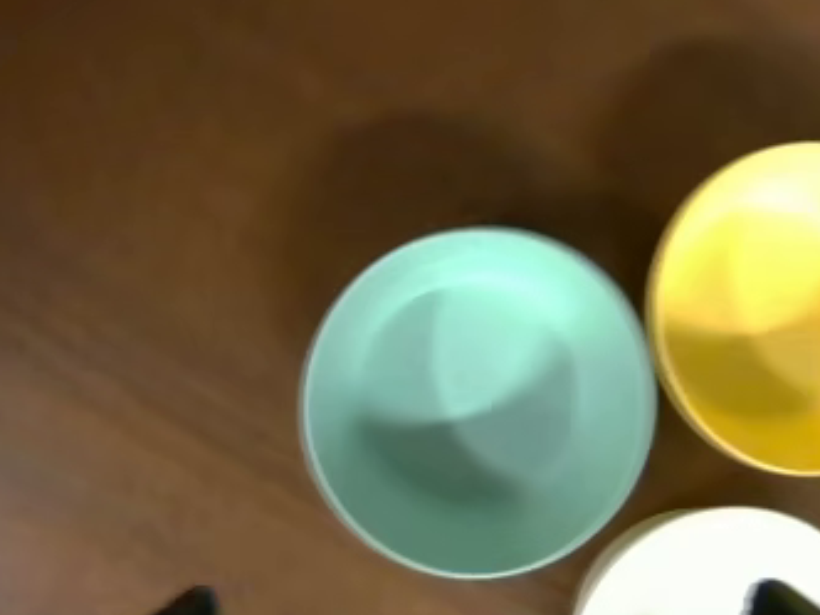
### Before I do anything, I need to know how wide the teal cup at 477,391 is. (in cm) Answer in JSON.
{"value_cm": 12.2}

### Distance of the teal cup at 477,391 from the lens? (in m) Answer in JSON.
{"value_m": 0.319}

